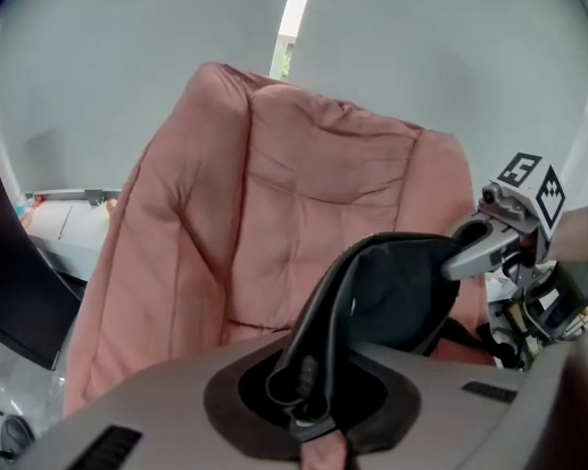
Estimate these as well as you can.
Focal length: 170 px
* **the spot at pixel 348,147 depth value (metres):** 0.314
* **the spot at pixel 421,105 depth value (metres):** 0.377
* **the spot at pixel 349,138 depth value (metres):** 0.308
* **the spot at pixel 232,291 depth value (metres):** 0.316
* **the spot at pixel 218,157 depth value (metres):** 0.261
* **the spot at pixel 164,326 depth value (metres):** 0.163
